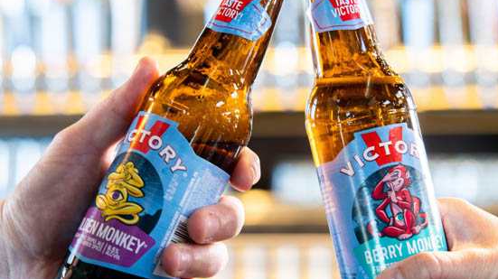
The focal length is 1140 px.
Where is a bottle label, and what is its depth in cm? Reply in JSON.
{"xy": [147, 199], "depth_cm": 59.2}
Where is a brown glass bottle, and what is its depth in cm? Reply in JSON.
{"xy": [333, 139], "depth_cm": 63.0}
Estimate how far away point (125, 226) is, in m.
0.59
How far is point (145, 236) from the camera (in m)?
0.59
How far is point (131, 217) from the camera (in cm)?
59.1
